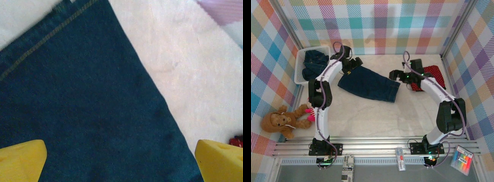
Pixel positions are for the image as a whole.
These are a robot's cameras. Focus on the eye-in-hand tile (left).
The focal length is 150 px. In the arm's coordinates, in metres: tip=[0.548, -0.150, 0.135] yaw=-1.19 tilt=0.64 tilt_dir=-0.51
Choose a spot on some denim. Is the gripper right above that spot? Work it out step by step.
Denim: at (83, 106)
Spot straight below the gripper: (77, 115)
Gap right in the picture ≈ 0.009 m
Gap up in the picture ≈ 0.011 m
Picture right, in the arm's axes = (cos(yaw), sin(yaw)) = (cos(-1.19), sin(-1.19)) = (0.372, -0.928)
Picture up, in the arm's axes = (-sin(yaw), cos(yaw)) = (0.928, 0.372)
Move = gap right · picture right + gap up · picture up = 0.009 · (0.372, -0.928) + 0.011 · (0.928, 0.372) = (0.014, -0.004) m
New position = tip + move = (0.548, -0.150) + (0.014, -0.004) = (0.562, -0.154) m
Length of the move = √(0.014² + (-0.004)²) = 0.015 m
Lined up (within 0.02 m)? 0.015 < 0.02, so yes
